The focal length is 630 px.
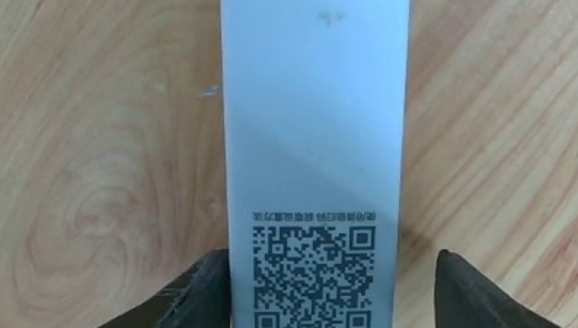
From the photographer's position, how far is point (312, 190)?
0.412 ft

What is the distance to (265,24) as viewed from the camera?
0.12 meters

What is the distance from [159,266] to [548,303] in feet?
0.33

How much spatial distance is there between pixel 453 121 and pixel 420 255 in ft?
0.11

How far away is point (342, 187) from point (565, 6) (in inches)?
2.59

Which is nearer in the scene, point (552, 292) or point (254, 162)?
point (254, 162)

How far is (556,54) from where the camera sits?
0.14 m

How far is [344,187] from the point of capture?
0.411 feet

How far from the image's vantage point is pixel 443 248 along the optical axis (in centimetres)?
15.3

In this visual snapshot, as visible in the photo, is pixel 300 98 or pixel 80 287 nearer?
pixel 300 98

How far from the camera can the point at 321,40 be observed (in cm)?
11.8

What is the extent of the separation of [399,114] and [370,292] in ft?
0.12

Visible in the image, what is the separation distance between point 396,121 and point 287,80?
0.074 feet

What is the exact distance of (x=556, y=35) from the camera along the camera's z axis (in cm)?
13.9

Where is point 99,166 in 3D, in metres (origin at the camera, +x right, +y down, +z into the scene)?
(-0.043, 0.001, 0.147)

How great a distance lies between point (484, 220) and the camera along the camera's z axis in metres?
0.15

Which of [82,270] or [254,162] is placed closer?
[254,162]

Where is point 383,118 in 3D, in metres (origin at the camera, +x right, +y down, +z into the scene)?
(0.019, -0.009, 0.121)

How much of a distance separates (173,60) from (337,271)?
58 mm

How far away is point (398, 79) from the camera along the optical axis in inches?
4.70

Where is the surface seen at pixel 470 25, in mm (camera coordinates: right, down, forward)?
(41, -31, 138)
